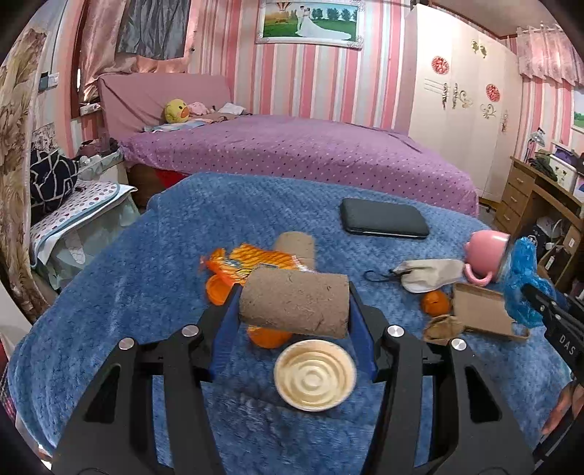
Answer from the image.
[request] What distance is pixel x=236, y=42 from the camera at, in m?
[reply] Around 2.135 m.
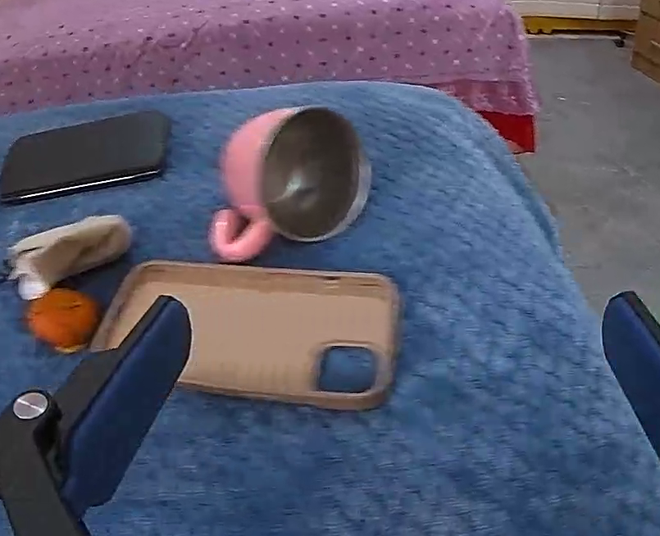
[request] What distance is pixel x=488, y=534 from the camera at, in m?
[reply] Around 0.164 m.
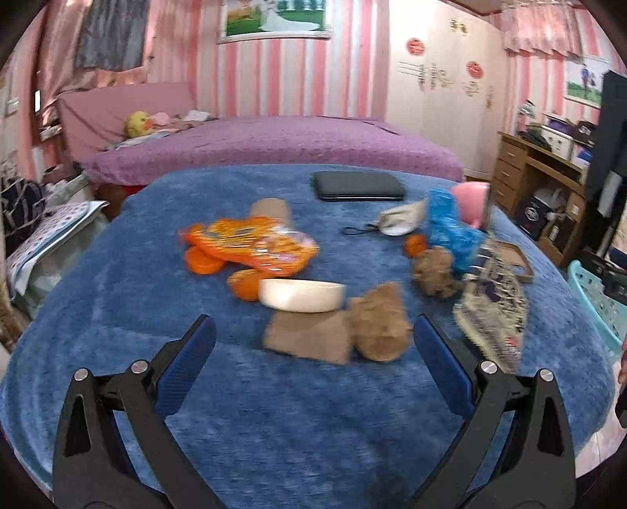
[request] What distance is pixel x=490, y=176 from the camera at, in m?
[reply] Around 2.277 m.
